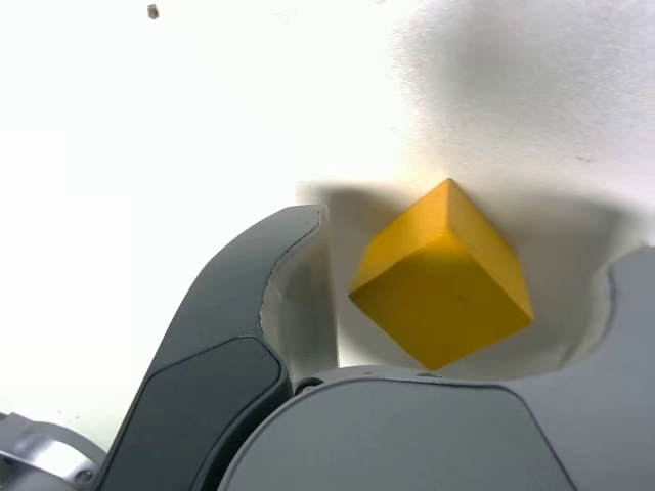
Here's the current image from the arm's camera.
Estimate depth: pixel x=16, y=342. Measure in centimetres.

Approx. 27.9 cm.

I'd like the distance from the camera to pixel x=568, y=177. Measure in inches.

Approx. 5.2 in.

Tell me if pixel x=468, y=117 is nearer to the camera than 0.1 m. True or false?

False.

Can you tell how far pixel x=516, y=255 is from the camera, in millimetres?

Approx. 148 mm.

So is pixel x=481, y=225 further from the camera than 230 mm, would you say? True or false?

False.

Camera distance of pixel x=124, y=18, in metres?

Approx. 0.145 m.

